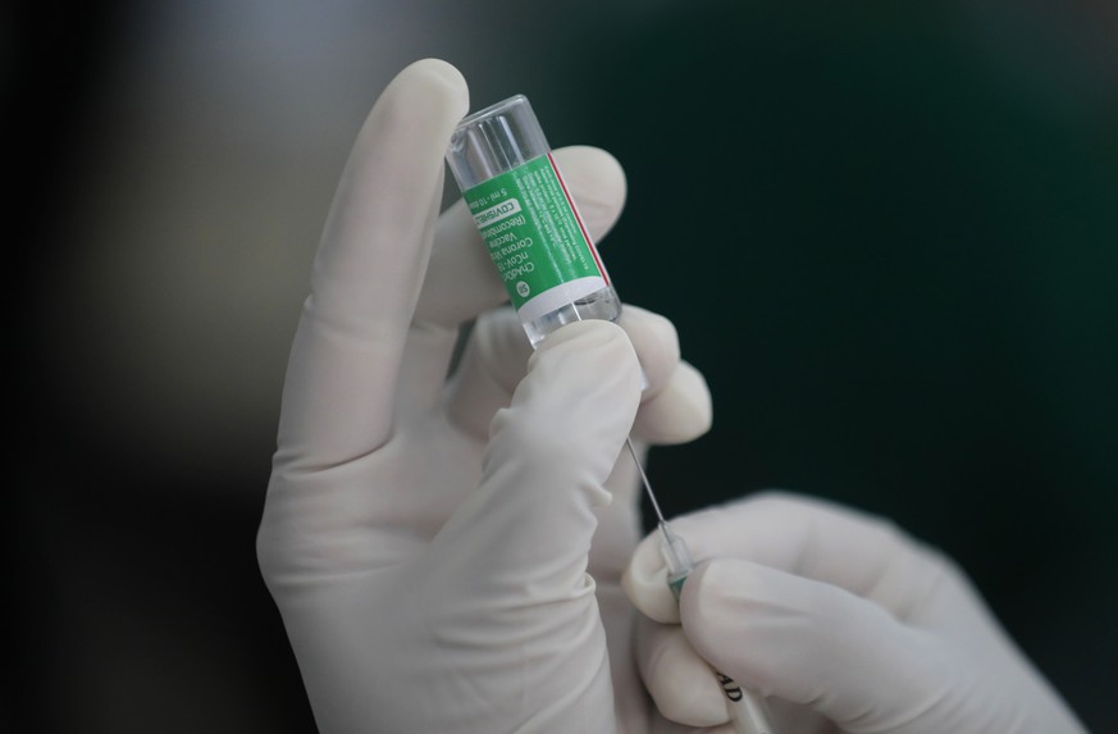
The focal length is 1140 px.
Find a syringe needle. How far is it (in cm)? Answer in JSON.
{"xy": [644, 479], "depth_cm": 21.9}
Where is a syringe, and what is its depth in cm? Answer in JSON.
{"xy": [678, 574], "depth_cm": 22.5}
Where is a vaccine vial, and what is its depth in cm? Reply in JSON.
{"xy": [529, 220], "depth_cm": 20.7}
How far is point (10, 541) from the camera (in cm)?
25.3
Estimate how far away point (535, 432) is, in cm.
19.8
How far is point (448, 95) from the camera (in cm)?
20.9
